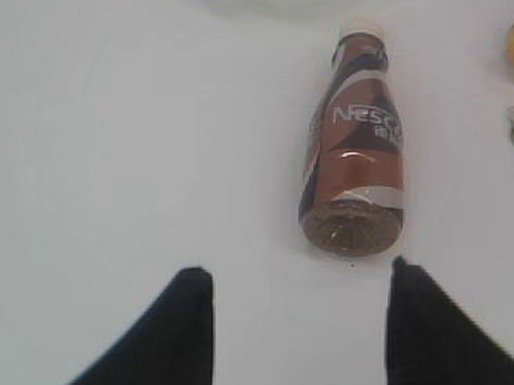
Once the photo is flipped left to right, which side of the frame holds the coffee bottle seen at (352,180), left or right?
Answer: Left
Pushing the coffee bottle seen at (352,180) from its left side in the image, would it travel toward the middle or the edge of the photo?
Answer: The edge
